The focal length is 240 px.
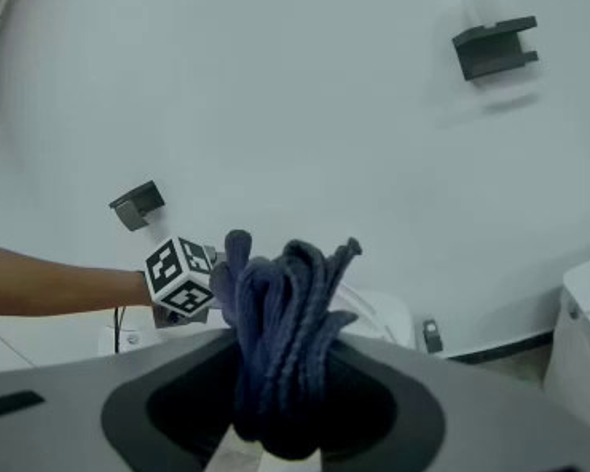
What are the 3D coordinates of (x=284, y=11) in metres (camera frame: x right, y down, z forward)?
(-0.013, -0.521, 0.427)

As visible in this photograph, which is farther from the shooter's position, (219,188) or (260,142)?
(219,188)

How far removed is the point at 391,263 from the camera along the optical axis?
2.284ft

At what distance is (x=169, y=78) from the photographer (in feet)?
1.839

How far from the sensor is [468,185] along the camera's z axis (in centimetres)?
53.6

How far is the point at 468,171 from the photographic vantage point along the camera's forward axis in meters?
0.520

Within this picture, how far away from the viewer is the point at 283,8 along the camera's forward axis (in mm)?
423

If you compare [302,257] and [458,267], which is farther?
[458,267]

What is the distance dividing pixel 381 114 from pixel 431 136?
0.424ft

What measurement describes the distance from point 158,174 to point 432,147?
0.832 metres

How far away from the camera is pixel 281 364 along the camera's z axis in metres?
0.088

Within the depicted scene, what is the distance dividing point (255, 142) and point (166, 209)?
44.1cm

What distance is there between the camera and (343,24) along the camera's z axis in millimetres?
421

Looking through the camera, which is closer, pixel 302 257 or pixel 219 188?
pixel 302 257

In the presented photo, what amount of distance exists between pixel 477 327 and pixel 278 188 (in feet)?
2.755

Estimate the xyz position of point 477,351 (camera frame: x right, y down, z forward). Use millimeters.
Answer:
(709, 457, 789)

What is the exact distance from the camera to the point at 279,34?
457 mm

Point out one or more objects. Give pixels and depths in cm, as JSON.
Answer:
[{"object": "cloth", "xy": [287, 305], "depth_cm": 9.2}]
